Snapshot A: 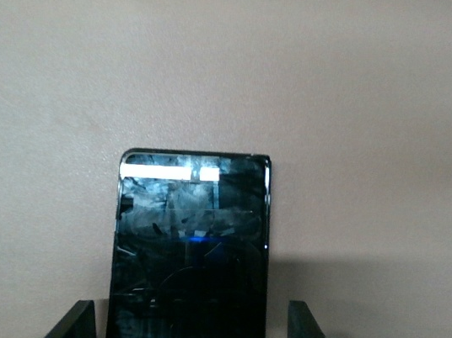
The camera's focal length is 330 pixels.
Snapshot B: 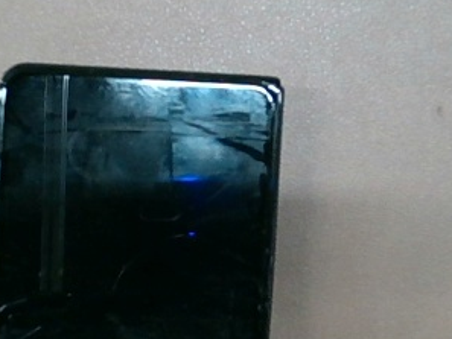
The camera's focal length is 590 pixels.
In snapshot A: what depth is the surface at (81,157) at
15.9 cm
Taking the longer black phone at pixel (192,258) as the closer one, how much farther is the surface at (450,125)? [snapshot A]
2.9 cm
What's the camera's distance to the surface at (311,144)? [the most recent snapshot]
15.7 cm
